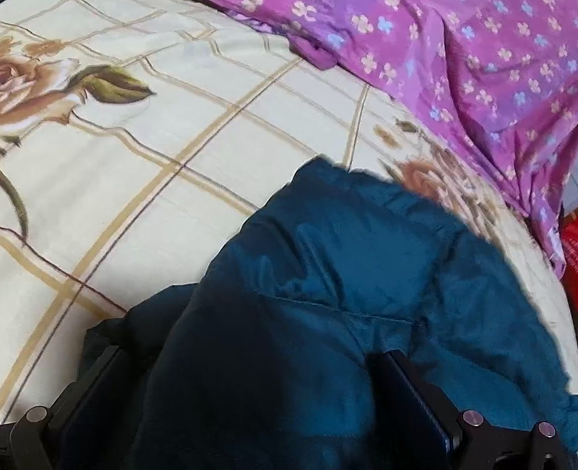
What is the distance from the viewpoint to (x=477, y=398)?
10.6 centimetres

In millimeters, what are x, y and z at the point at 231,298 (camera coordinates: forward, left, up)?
(98, 19, -21)

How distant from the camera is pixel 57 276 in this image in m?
0.110

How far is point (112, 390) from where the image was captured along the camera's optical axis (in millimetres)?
75

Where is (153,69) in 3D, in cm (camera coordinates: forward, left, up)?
(23.0, 11.6, 15.4)

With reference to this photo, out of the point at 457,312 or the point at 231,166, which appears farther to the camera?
the point at 231,166

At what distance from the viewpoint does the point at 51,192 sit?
5.07 inches

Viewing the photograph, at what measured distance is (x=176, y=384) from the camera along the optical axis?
3.01 inches

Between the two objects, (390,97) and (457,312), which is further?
(390,97)

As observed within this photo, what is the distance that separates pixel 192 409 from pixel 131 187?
0.128 m

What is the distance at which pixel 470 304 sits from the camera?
0.132 metres

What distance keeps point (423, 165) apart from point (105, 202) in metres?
0.372

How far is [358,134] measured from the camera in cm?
32.7

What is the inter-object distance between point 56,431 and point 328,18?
591 millimetres

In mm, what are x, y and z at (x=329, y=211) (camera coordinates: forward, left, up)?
(132, -17, 10)

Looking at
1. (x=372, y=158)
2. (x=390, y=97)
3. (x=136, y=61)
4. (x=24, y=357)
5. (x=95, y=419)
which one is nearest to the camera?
(x=95, y=419)

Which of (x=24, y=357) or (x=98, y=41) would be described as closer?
(x=24, y=357)

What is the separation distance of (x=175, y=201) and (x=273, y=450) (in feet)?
0.450

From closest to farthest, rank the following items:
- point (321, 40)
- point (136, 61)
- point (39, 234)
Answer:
point (39, 234) → point (136, 61) → point (321, 40)

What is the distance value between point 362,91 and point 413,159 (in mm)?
151

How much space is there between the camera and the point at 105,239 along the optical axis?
0.430ft

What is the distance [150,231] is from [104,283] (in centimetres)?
3.8

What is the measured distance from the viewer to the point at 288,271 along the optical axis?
0.113 meters
